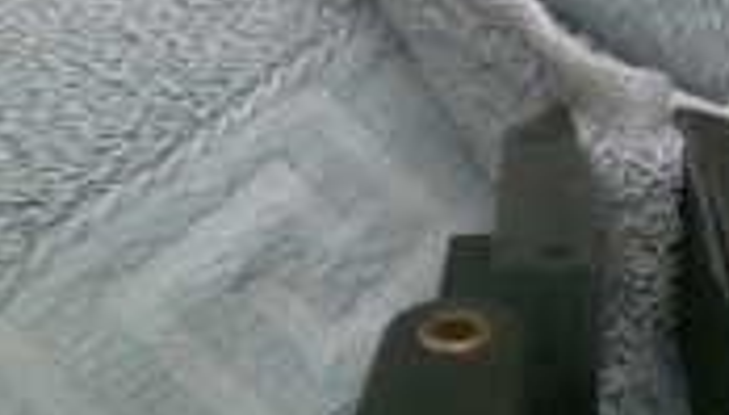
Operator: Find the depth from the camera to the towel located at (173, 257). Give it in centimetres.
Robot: ~13 centimeters
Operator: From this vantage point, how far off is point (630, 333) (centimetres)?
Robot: ~9 centimeters
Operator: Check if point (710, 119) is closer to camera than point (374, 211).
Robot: yes
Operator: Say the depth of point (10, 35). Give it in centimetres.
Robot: ~14 centimeters
